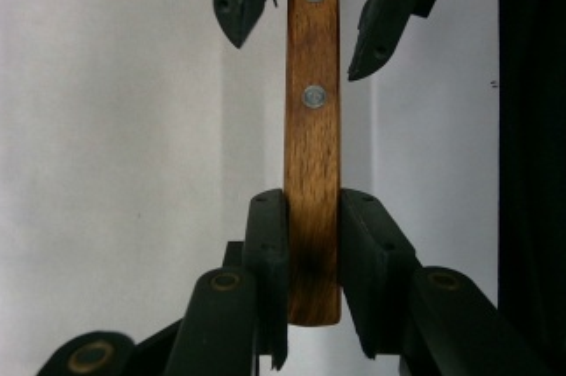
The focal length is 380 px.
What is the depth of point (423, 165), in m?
0.149
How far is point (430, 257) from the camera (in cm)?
14.9
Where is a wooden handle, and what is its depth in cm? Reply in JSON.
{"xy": [312, 58], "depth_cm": 8.5}
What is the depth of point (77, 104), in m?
0.158
